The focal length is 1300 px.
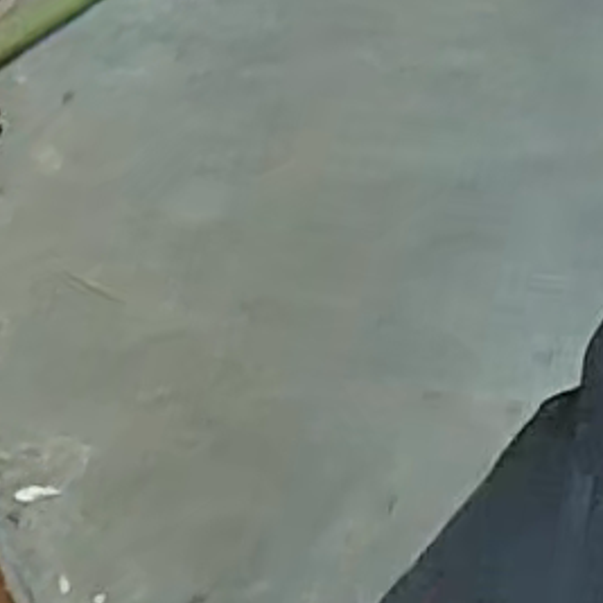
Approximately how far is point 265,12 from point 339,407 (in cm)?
36.6

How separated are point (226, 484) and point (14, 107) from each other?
1.149 ft

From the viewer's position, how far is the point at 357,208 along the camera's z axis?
939 mm

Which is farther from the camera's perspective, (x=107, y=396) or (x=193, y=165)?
(x=193, y=165)

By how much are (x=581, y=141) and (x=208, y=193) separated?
0.284 metres

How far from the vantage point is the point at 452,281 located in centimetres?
91.1

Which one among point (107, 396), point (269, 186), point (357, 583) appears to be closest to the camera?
point (357, 583)

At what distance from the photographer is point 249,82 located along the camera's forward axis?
1.000m

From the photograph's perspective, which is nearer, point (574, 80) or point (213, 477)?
point (213, 477)

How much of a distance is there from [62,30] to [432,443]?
445 millimetres

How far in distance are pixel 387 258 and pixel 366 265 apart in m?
0.016

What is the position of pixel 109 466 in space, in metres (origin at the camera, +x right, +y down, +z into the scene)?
(-0.119, 0.102, 0.810)

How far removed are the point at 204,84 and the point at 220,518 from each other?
1.183 ft

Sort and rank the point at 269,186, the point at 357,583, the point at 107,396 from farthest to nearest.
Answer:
the point at 269,186 > the point at 107,396 > the point at 357,583

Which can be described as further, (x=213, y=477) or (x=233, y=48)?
(x=233, y=48)

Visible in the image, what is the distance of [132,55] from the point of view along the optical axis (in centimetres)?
100.4

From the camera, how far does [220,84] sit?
0.997 metres

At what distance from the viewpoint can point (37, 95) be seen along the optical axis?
0.982m

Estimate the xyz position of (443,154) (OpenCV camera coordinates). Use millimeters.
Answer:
(106, -110, 971)

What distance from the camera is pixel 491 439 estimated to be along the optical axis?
0.834 meters

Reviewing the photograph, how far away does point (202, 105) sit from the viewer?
986mm

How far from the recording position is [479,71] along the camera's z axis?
101.9cm

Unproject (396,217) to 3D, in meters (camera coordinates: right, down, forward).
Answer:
(0.068, -0.060, 0.938)
